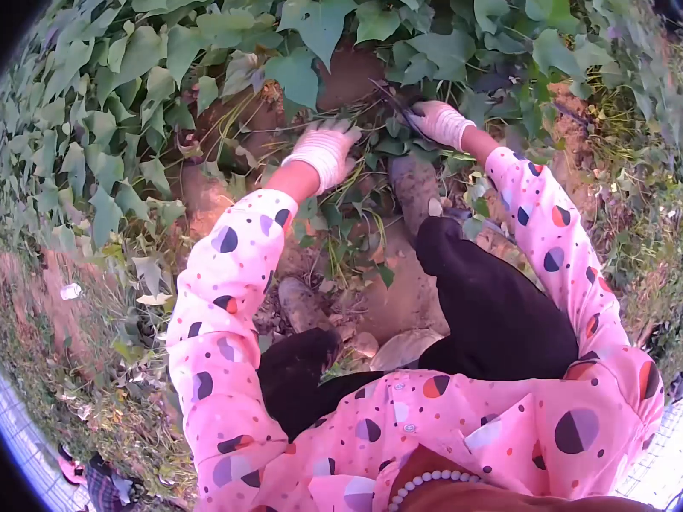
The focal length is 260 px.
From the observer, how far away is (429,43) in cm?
30.8

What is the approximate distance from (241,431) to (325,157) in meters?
0.33

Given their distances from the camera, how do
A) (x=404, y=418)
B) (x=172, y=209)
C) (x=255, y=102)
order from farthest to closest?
1. (x=255, y=102)
2. (x=172, y=209)
3. (x=404, y=418)

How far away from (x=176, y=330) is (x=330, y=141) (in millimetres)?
309

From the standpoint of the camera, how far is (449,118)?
0.36 metres

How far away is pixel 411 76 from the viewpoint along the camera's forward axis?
34.1cm

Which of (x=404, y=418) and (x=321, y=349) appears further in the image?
(x=321, y=349)

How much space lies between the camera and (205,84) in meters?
0.33

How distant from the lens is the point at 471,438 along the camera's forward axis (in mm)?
125

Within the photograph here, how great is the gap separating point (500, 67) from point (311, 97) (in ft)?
1.19

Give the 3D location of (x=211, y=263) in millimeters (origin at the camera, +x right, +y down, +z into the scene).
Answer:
(-135, 8, 248)

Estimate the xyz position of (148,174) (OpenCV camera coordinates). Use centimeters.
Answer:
(-38.2, -15.7, 39.5)

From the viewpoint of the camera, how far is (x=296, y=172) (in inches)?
12.52

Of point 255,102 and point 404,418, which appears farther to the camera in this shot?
point 255,102

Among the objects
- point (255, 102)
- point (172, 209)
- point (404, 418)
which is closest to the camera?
point (404, 418)

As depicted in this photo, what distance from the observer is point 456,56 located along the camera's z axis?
1.072 ft

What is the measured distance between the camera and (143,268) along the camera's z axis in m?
0.43

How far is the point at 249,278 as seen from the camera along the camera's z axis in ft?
0.87

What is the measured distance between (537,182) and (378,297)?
1.705 ft

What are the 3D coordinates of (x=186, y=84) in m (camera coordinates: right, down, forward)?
(-0.311, -0.330, 0.363)

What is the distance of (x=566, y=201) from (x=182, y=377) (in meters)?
0.50

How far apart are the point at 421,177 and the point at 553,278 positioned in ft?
1.10
